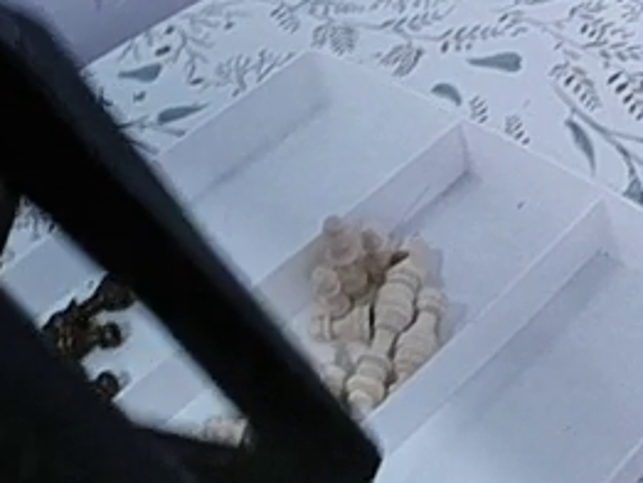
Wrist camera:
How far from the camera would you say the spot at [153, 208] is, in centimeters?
Around 8.3 centimeters.

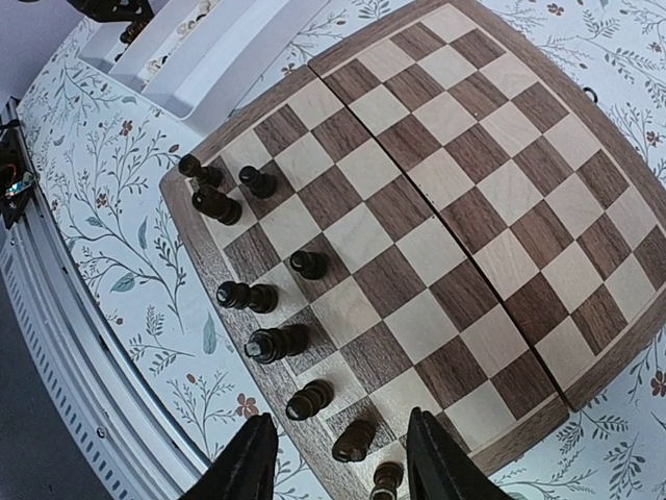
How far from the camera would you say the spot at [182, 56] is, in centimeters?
Around 27.3 centimeters.

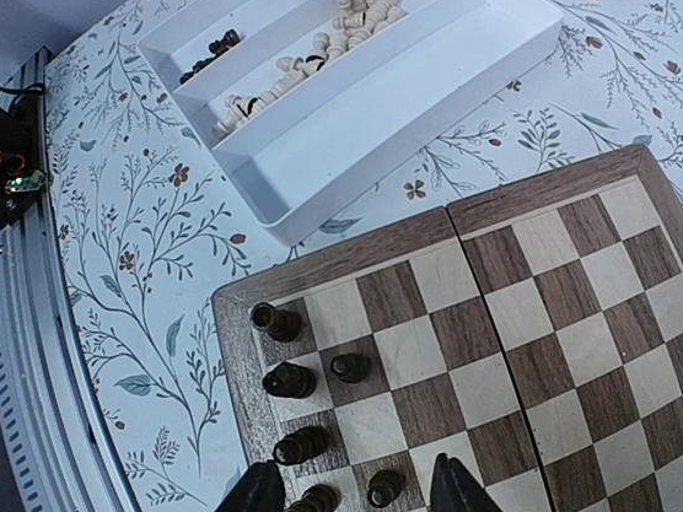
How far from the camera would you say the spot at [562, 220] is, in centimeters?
Around 20.6 centimeters.

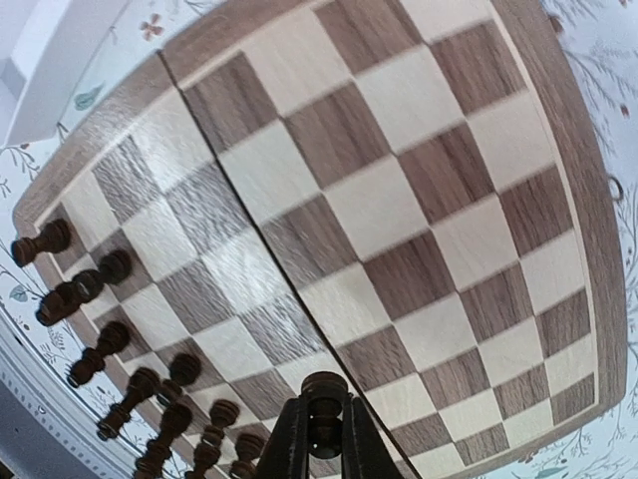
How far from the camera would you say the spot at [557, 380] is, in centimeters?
Around 13.9 centimeters.

